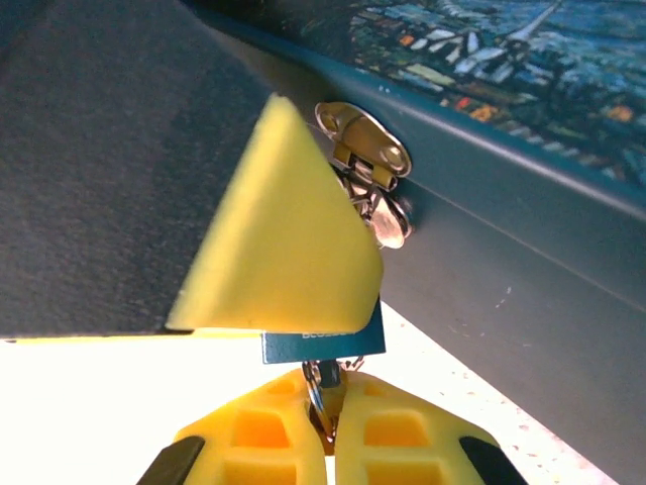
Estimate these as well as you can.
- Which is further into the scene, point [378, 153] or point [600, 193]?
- Point [378, 153]
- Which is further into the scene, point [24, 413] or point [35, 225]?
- Point [24, 413]
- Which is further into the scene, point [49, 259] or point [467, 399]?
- Point [467, 399]
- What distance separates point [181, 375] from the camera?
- About 19.8 cm
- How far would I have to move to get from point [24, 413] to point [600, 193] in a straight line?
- About 27.9 cm
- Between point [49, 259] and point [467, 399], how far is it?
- About 16.1 cm
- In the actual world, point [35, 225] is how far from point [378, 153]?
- About 5.9 cm
